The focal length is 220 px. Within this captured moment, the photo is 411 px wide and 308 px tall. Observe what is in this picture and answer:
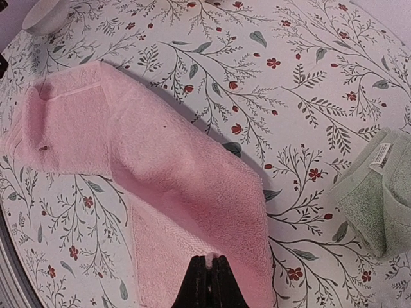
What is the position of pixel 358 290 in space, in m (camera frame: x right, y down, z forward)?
(0.168, 0.153, 0.169)

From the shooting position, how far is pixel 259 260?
182 millimetres

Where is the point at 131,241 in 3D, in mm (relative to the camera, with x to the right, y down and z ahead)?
(-83, 99, 221)

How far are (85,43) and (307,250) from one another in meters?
0.450

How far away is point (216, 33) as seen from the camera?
0.272 metres

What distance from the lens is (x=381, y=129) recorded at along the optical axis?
203mm

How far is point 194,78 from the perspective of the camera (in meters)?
0.258

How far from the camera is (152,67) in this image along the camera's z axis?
0.895 feet

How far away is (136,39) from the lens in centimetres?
29.2

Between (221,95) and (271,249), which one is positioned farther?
(221,95)

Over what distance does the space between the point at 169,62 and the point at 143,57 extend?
1.71 inches

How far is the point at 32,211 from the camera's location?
25.1 cm

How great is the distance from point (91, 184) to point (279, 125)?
0.765 ft

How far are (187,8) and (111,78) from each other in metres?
0.163

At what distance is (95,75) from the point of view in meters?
0.281

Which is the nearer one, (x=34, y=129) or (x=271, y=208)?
(x=271, y=208)

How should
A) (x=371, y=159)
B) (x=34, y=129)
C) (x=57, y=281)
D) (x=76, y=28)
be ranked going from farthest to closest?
1. (x=76, y=28)
2. (x=34, y=129)
3. (x=57, y=281)
4. (x=371, y=159)
